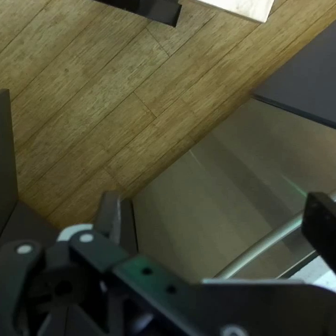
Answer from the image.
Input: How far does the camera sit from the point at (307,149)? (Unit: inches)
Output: 35.3 in.
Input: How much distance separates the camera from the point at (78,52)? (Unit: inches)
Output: It's about 47.1 in away.
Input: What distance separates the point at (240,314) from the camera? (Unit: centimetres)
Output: I'd say 7.8 cm.
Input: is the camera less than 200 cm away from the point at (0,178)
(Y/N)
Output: Y
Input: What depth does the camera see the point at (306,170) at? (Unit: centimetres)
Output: That's 83.4 cm.
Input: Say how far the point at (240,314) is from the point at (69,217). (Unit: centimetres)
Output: 140.4 cm
